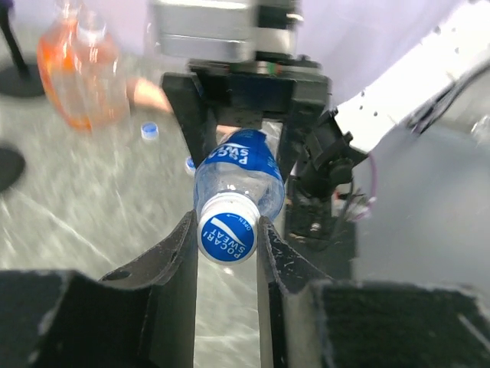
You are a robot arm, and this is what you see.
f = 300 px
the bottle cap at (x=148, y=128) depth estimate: 52.6 centimetres
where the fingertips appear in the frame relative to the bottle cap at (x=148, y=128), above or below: below
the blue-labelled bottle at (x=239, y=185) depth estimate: 16.1 centimetres
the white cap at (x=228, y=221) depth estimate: 13.3 centimetres
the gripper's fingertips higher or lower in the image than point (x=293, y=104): lower
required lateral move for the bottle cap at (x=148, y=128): left
